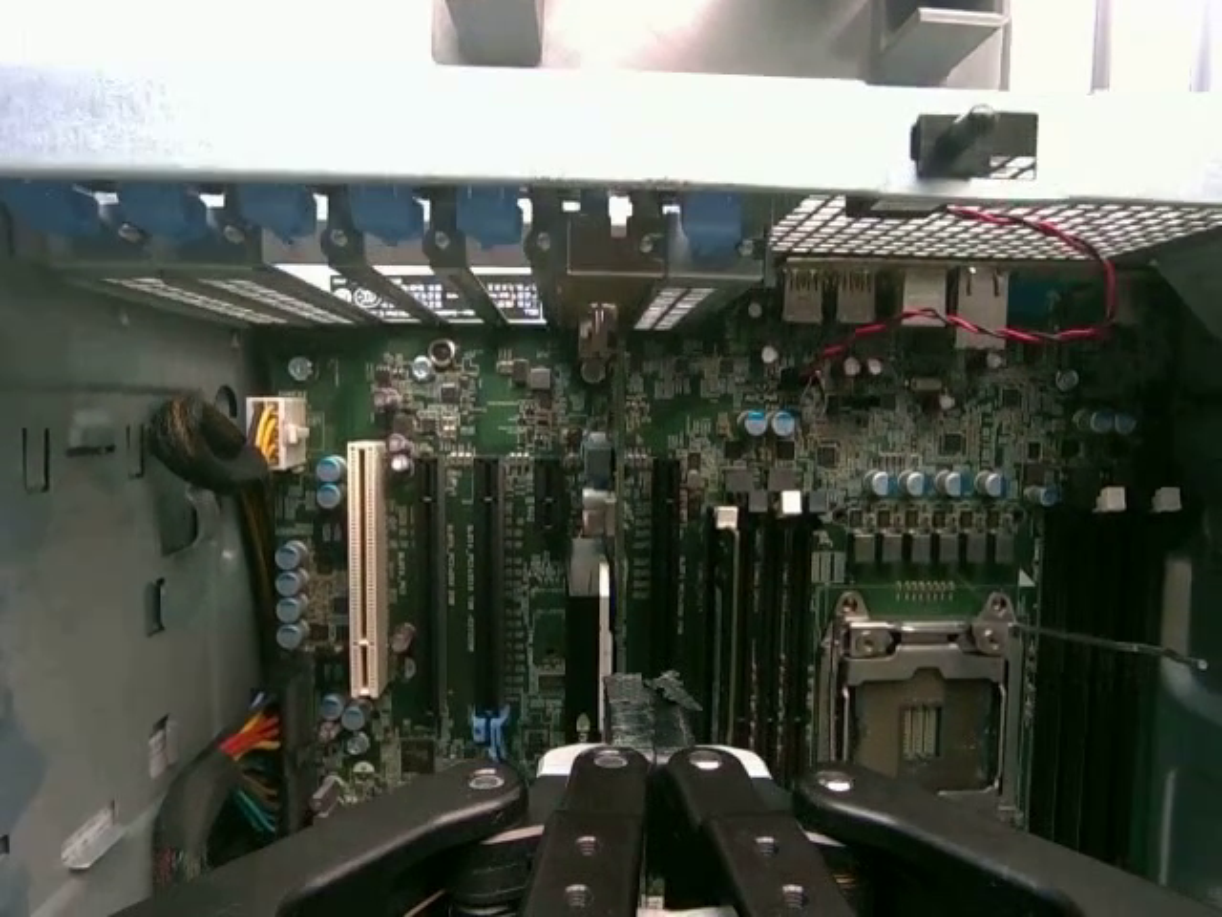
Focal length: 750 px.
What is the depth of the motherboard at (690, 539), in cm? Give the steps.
Physical size ≈ 27.3 cm
Opposite edges: (278, 528), (1041, 550)
Size in pixels = √((1041 - 278)² + (550 - 528)²) = 763 px
Depth = focal length × physical size / size in pixels = 750 × 27.3 / 763 = 26.8 cm
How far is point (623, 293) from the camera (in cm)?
17.4
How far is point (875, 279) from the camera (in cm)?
24.7
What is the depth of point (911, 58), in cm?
25.9
